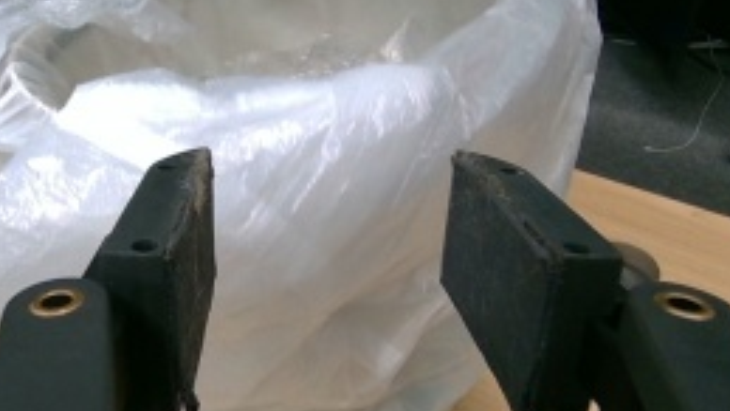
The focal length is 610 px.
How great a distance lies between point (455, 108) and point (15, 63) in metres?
0.166

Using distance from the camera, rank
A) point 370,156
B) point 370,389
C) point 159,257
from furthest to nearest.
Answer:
point 370,389 → point 370,156 → point 159,257

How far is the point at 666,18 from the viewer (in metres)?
1.582

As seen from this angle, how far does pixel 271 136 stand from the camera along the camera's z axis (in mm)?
146

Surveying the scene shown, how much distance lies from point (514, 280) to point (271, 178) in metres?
0.073

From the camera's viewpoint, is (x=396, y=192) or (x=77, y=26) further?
(x=77, y=26)

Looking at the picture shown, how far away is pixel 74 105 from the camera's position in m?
0.145

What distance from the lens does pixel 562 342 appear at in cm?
8.0

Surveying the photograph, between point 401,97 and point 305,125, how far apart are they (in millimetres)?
28

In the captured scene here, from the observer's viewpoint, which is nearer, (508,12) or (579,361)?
(579,361)

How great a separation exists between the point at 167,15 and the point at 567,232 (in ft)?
0.826

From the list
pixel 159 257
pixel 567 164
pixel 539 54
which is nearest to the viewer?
pixel 159 257

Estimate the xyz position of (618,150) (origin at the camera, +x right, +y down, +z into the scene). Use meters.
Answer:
(0.569, -0.127, 1.478)

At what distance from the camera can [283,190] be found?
0.145 m

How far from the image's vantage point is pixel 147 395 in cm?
7.6

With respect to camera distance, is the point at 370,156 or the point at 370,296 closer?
the point at 370,156

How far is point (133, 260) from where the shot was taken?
0.228 feet

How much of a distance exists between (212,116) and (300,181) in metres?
0.027

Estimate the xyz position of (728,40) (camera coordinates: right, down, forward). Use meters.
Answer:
(0.940, -0.434, 1.720)

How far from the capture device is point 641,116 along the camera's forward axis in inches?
61.64

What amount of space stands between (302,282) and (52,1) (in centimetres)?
19.2

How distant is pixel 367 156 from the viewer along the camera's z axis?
155 millimetres

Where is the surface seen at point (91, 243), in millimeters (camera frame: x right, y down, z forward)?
(-59, 8, 126)
